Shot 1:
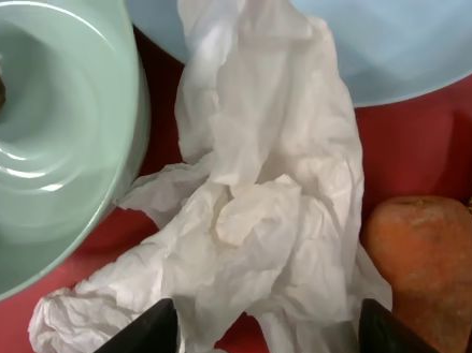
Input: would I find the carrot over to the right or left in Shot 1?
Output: Right.
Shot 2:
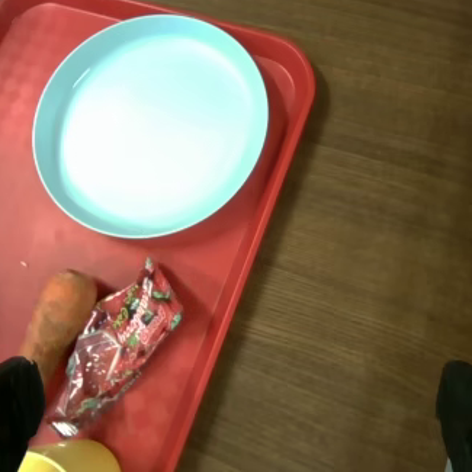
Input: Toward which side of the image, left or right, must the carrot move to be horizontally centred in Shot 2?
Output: Right.
